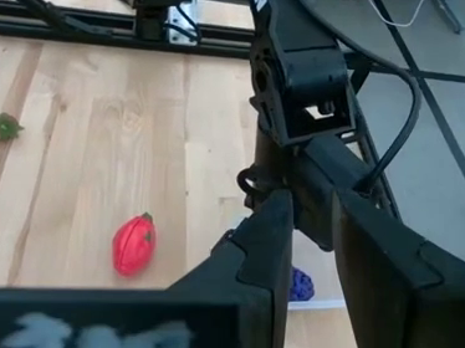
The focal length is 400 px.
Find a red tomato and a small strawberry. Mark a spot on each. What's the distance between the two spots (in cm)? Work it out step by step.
Red tomato: at (136, 235), depth ≈ 46.8 cm
Small strawberry: at (5, 127), depth ≈ 53.2 cm
Offset in the image plane ≈ 23.5 cm
Depth offset = 53.2 - 46.8 = 6.4 cm
Distance = √(offset in the image plane² + depth offset²) = √(23.5² + 6.4²) = 24.4 cm
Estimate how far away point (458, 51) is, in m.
2.84
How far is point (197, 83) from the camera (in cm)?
71.1
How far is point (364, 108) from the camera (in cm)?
217.4
